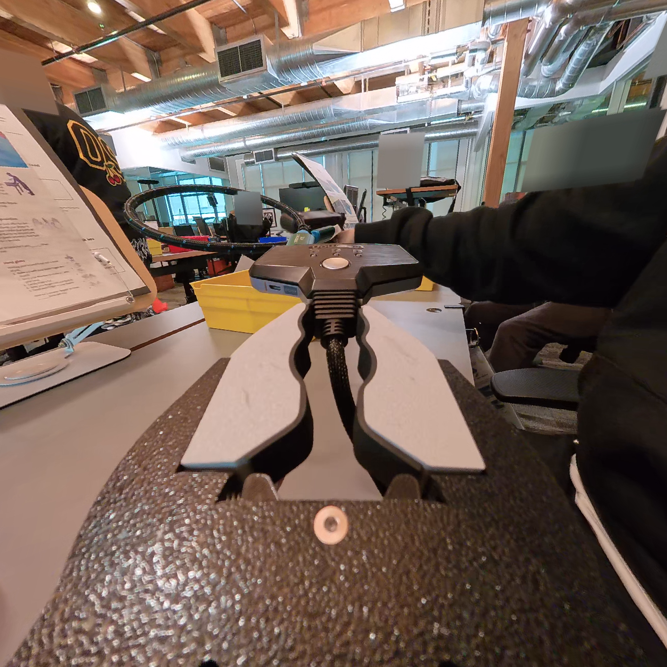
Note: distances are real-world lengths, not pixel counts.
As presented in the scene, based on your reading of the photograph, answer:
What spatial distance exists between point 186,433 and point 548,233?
44.7 centimetres

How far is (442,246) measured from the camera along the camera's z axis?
0.46 m

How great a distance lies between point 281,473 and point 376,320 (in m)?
0.07

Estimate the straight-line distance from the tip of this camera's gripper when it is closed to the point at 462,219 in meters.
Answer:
0.42

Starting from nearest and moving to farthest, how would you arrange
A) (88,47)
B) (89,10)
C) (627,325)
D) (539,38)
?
(627,325) < (539,38) < (88,47) < (89,10)

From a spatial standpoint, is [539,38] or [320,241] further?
[539,38]

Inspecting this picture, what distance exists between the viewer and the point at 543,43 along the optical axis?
266.8 cm

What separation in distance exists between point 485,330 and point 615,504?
1.25m

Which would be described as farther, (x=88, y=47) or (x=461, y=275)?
(x=88, y=47)

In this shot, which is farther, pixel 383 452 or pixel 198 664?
pixel 383 452

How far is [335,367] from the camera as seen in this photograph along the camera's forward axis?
0.12m

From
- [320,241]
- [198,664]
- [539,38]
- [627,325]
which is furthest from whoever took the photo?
[539,38]

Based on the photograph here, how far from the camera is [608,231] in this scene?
30.3 centimetres

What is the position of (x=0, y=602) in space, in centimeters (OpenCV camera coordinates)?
(-20.2, 16.3, 17.0)

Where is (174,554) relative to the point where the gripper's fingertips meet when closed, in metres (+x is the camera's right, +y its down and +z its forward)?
(-0.026, 0.047, -0.098)

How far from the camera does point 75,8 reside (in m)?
3.30

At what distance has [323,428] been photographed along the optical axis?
0.994 feet

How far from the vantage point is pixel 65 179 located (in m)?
0.46

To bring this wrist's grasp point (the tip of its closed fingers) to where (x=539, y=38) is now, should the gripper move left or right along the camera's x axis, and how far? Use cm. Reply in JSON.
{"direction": "right", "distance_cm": 192.7}

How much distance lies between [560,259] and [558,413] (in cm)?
139.1

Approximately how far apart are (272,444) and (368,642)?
0.124 ft

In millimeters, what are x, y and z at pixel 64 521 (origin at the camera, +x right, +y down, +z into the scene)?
(-209, 146, 217)

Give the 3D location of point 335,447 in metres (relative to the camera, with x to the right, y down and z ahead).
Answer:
(0.002, 0.113, 0.275)

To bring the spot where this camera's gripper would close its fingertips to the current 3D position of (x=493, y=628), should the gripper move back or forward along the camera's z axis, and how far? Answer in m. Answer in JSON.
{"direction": "back", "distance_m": 0.105}

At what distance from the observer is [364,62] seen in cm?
310.7

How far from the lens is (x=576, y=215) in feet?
1.06
